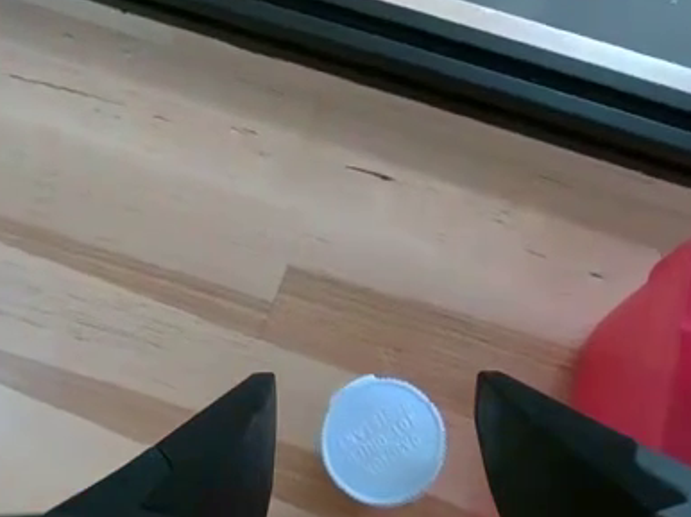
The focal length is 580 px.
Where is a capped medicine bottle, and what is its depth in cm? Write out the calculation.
Location: (380, 440)
Edges: (383, 378), (383, 507)
Size in pixels = 507 - 378 = 129 px
Actual size ≈ 2.6 cm
Distance from the camera = focal length × actual size / size in pixels = 580 × 2.6 / 129 = 11.7 cm
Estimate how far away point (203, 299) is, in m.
0.190
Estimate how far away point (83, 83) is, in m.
0.207
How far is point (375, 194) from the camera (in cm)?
19.6
